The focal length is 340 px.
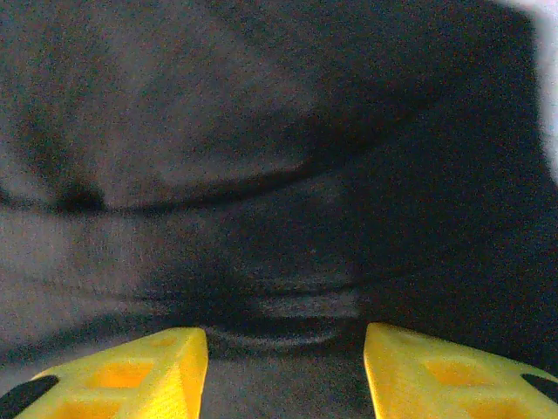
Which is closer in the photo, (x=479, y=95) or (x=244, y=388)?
(x=479, y=95)

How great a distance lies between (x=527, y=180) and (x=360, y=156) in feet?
0.120

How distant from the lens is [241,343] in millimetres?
95

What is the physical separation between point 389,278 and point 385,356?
19mm

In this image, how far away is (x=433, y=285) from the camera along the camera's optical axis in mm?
85

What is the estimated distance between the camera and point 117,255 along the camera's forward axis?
97 millimetres

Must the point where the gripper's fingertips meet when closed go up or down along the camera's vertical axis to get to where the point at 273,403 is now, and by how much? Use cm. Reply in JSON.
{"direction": "down", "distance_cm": 2.0}

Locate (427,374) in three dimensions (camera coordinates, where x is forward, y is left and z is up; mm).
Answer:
(64, -28, -31)

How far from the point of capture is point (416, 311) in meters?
0.086

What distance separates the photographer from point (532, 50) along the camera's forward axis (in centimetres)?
6.9

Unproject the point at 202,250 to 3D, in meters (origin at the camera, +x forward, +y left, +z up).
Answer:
(0.092, 0.021, -0.010)

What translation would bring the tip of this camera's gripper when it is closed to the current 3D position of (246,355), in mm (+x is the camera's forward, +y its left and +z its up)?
(2, 11, -5)

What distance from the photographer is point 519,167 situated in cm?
7.5

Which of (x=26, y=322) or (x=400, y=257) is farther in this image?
(x=26, y=322)

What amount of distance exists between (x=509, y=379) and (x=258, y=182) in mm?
66

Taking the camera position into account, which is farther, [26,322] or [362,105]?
[26,322]

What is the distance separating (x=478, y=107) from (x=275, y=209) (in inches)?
2.06

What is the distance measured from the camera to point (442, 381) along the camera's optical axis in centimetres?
7.1

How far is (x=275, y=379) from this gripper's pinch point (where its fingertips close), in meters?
0.013

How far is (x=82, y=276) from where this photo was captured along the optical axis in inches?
3.94

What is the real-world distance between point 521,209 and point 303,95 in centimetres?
5.6

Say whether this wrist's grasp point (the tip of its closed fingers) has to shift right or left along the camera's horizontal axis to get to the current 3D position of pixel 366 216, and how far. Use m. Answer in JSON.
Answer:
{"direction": "right", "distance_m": 0.020}

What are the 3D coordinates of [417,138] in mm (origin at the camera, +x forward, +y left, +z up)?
(81, -33, 18)

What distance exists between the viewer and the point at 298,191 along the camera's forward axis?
8.7cm
